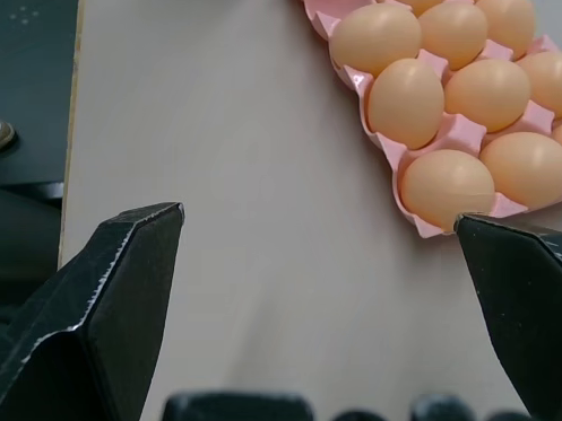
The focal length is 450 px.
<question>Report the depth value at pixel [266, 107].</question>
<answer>0.260 meters</answer>
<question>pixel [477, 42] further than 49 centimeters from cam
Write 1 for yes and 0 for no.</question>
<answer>0</answer>
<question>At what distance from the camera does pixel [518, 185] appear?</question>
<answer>0.209 meters</answer>
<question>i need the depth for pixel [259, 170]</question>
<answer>0.238 meters</answer>
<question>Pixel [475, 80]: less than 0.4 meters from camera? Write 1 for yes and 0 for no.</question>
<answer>1</answer>
